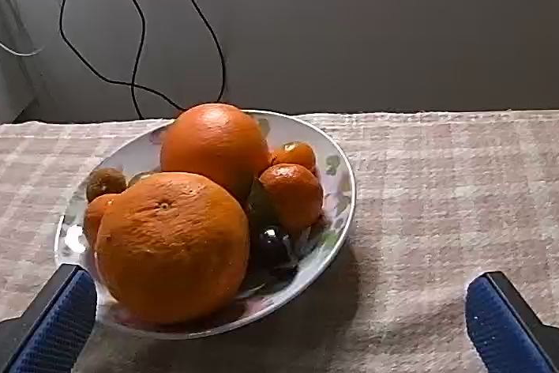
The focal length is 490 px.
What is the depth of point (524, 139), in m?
0.315
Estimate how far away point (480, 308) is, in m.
0.104
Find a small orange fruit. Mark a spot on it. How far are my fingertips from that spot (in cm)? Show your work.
Where the fingertips would meet: pixel (280, 272), depth ≈ 12.9 cm
Small orange fruit: pixel (294, 186), depth ≈ 24.6 cm
Forward = object depth - fingertip depth = 24.6 - 12.9 = 11.7 cm
Right of the fingertips ≈ 0.8 cm
Down from the fingertips ≈ -1.2 cm
Total distance = sqrt(forward^2 + right^2 + down^2) = sqrt(11.7^2 + 0.8^2 + (-1.2)^2) = 11.8 cm
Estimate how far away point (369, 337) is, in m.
0.217
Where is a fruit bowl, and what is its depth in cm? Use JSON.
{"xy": [320, 244], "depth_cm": 24.0}
